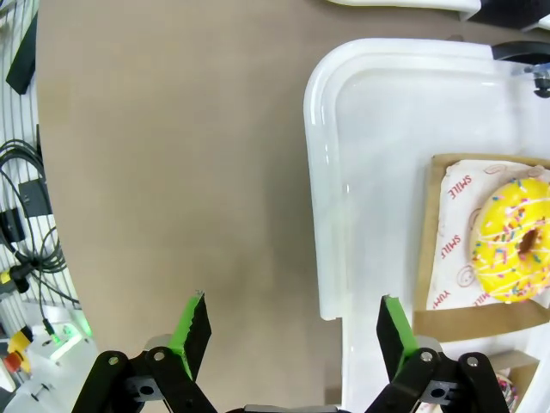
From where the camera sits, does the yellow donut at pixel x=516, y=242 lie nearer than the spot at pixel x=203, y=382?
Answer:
yes
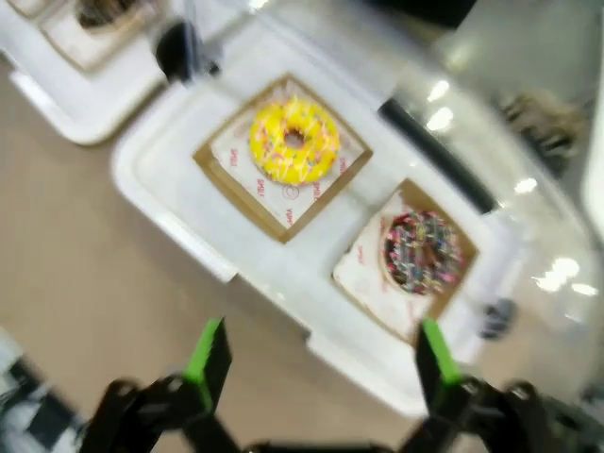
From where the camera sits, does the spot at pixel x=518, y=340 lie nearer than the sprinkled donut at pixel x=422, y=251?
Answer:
no
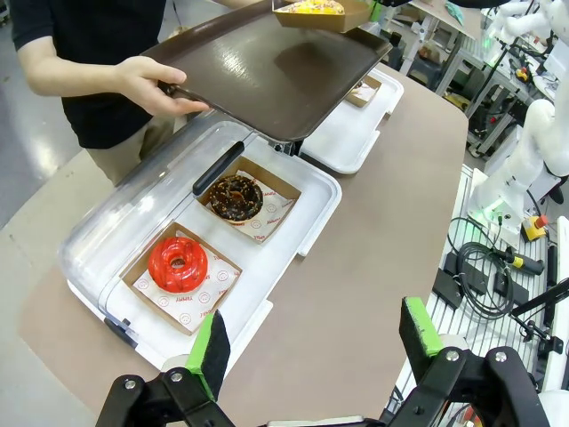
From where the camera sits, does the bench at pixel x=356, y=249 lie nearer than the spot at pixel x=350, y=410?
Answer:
no
